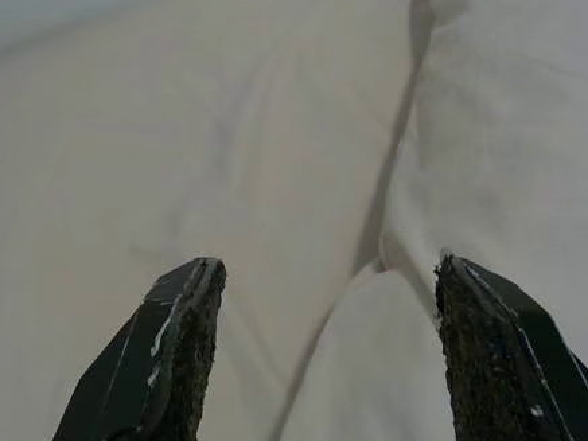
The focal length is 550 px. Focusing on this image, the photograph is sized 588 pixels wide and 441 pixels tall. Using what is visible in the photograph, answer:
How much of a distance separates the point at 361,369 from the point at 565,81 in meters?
0.22

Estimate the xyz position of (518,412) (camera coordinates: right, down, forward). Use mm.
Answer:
(30, 26, 78)

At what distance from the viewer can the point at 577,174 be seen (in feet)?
1.01

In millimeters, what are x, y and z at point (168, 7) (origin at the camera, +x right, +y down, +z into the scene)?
(-182, -310, 766)

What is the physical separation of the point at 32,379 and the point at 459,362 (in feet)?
1.34

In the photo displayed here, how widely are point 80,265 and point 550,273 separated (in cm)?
37.8

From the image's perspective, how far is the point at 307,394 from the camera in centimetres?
32.8

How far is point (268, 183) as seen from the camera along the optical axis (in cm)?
52.5

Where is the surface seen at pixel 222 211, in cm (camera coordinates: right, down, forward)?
(-6.7, -0.8, 50.7)

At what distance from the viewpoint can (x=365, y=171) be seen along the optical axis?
1.709 feet

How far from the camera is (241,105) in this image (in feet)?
1.98

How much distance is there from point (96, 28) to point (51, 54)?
73mm

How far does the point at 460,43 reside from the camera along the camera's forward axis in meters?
0.45

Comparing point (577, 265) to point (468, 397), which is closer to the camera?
point (468, 397)

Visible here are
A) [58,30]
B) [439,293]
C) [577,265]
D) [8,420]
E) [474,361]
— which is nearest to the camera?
[474,361]

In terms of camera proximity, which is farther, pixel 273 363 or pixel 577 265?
pixel 273 363

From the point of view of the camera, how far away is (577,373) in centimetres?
7.8

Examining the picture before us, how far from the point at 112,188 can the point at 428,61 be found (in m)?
0.33

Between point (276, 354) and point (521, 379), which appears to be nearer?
point (521, 379)

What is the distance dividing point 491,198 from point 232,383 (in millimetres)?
223

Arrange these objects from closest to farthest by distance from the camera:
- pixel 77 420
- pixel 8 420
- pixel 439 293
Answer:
pixel 77 420
pixel 439 293
pixel 8 420

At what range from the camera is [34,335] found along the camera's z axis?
0.45 m

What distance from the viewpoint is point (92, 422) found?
0.223ft
